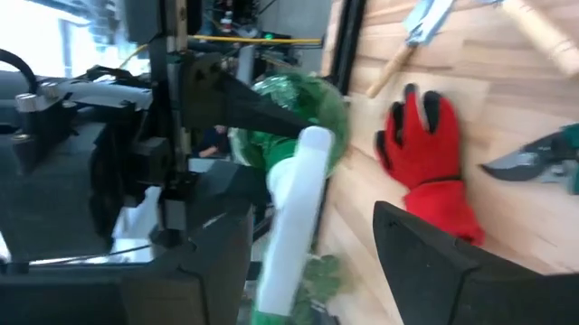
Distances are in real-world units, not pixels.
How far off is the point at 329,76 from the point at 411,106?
0.333 meters

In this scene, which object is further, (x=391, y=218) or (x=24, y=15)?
(x=24, y=15)

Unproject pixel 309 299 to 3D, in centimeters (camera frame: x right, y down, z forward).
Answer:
(4.2, 24.6, 53.2)

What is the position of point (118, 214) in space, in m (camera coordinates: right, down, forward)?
(-0.080, 0.024, 0.139)

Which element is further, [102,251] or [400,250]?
[102,251]

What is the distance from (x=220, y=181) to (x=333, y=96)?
9.3 centimetres

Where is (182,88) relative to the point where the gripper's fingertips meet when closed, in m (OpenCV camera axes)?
(-0.060, -0.054, 0.028)

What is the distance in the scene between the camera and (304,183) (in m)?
0.117

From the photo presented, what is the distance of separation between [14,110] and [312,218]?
118 millimetres

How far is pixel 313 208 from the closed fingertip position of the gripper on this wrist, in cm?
0.7

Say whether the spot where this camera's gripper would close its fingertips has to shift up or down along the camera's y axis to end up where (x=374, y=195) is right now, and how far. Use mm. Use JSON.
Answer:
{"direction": "down", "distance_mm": 30}

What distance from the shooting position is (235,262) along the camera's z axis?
0.263 ft

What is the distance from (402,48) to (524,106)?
0.639 feet

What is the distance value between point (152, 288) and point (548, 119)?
29.9 cm

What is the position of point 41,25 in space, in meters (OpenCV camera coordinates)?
(-2.915, -1.650, 3.443)

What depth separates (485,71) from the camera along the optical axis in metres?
0.286

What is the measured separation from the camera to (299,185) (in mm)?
117

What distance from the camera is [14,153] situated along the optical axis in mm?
96

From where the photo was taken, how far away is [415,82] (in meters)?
0.385

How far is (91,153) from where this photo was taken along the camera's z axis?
0.371ft

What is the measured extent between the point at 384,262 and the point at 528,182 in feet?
0.732

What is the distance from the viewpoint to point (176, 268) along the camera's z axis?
0.192 feet

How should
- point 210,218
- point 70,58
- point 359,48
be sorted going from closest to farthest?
point 210,218 → point 359,48 → point 70,58

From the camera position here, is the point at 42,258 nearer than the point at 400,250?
No

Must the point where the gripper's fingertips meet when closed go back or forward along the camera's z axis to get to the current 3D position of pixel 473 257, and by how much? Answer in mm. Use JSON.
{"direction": "back", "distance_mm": 44}

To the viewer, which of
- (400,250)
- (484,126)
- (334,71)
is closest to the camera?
(400,250)

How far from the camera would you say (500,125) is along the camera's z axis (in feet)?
0.876
